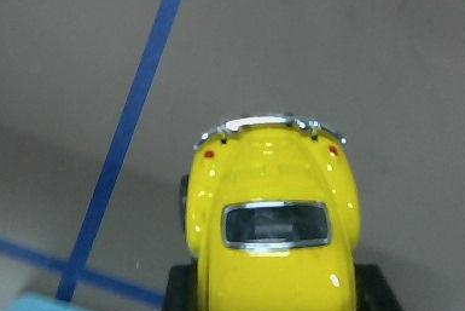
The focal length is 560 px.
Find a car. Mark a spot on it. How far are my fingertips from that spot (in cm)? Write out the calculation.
Where the fingertips would meet: pixel (275, 300), depth ≈ 16.0 cm
Car: pixel (269, 194), depth ≈ 13.7 cm
Forward = object depth - fingertip depth = 13.7 - 16.0 = -2.3 cm
Right of the fingertips ≈ -0.3 cm
Down from the fingertips ≈ -3.5 cm
Distance = √(forward² + right² + down²) = √((-2.3)² + (-0.3)² + (-3.5)²) = 4.2 cm
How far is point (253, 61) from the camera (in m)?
0.314
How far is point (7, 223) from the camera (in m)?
0.330
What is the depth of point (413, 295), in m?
0.339
